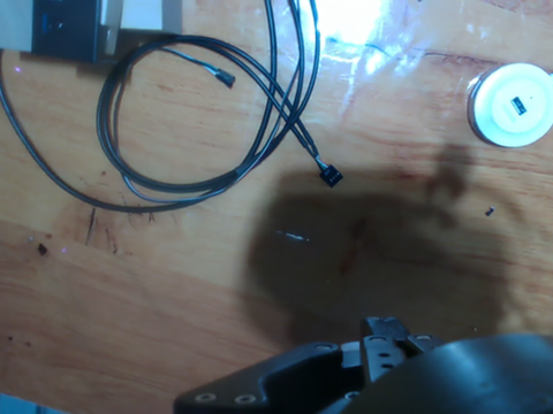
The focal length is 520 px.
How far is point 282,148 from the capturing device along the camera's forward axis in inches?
16.26

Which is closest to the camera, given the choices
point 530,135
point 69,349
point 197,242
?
point 530,135

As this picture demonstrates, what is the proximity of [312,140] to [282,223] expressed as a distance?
0.237 feet

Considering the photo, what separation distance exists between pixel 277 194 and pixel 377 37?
0.14 m

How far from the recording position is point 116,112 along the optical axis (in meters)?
0.42

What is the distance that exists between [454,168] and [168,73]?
9.23 inches

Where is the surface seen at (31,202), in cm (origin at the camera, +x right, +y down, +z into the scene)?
(-20.4, -0.3, 44.3)

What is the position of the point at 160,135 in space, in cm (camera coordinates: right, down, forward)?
(-9.2, -5.7, 42.0)

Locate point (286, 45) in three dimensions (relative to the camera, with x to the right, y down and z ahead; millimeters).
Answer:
(7, -122, 394)

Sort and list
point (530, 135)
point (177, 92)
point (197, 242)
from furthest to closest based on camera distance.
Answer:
1. point (197, 242)
2. point (177, 92)
3. point (530, 135)

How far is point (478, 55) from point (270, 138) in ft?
0.55

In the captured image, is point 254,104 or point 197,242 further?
point 197,242

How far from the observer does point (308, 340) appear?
44.8cm

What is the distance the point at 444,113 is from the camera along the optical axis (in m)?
0.40

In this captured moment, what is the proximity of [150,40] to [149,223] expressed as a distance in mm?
145

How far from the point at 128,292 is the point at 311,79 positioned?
0.24 m

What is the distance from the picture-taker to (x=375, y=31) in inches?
15.22

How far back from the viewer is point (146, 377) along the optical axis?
47.1 cm

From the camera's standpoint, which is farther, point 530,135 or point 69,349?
point 69,349

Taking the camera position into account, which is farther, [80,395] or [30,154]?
[80,395]

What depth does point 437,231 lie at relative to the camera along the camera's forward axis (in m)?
0.42

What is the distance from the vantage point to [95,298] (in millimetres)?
458

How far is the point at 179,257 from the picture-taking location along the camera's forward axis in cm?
44.2
